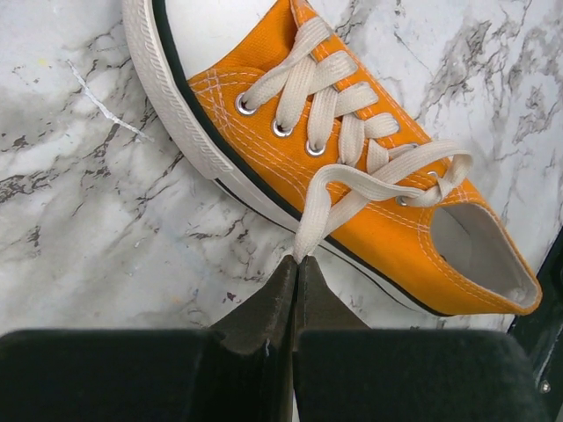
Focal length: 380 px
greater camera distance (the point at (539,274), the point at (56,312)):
point at (539,274)
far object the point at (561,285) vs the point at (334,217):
point at (561,285)
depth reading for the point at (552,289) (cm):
34.1
